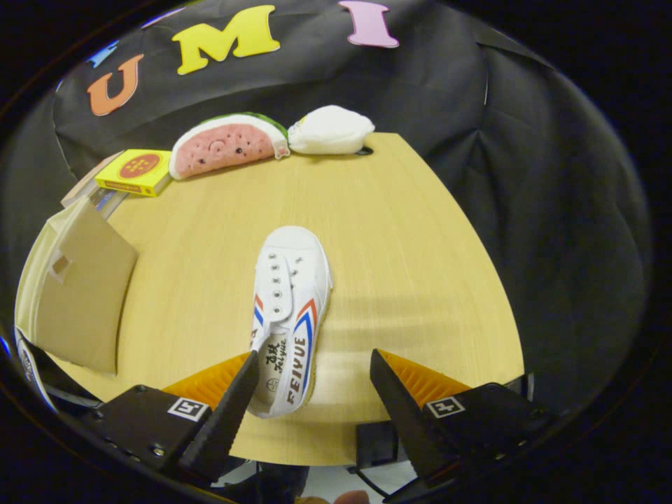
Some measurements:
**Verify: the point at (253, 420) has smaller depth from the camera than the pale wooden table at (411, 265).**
Yes.

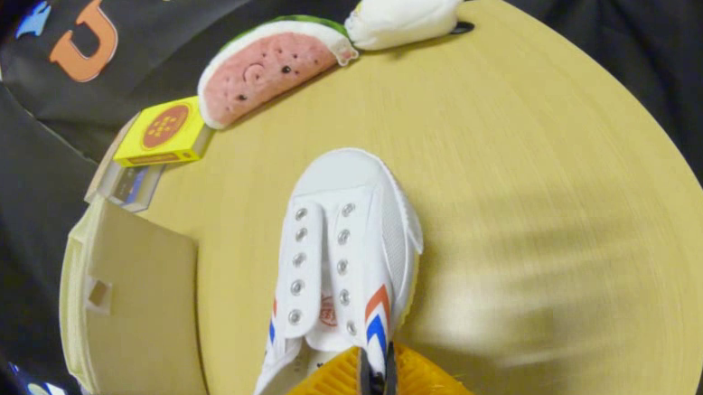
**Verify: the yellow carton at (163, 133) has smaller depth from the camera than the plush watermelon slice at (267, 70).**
No.

